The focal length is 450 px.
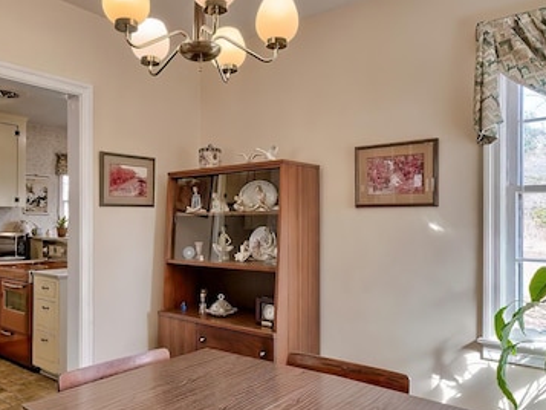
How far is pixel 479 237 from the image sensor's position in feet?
7.57

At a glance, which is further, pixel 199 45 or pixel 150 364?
pixel 150 364

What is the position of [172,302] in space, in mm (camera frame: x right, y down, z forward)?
(-705, 674, 3047)

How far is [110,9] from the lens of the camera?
4.29 ft

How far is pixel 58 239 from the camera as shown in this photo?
4635 mm

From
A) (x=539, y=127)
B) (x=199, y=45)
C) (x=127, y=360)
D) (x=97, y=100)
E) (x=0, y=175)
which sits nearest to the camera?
(x=199, y=45)

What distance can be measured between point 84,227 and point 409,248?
1.86 m

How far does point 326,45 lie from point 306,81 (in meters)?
0.24

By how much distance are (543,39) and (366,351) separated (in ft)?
5.78

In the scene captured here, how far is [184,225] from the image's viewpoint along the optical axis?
3090 millimetres

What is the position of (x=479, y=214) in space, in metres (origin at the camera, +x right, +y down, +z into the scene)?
(1.00, 0.05, 2.32)

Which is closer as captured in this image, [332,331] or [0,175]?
[332,331]

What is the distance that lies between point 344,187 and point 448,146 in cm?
61

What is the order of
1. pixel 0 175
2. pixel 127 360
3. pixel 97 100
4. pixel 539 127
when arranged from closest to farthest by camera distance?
pixel 127 360 < pixel 539 127 < pixel 97 100 < pixel 0 175

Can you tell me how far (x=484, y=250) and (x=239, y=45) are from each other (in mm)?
1530

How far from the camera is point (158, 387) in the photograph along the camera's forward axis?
1552mm

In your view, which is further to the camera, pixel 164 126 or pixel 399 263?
pixel 164 126

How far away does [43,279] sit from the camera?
12.1ft

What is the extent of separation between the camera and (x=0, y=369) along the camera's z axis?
3868 millimetres

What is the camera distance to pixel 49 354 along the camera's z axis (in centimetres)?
359

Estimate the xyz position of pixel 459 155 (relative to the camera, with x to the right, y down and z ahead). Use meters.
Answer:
(0.93, -0.25, 2.39)

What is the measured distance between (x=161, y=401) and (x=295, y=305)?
1267 mm

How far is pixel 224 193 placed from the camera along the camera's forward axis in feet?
9.69
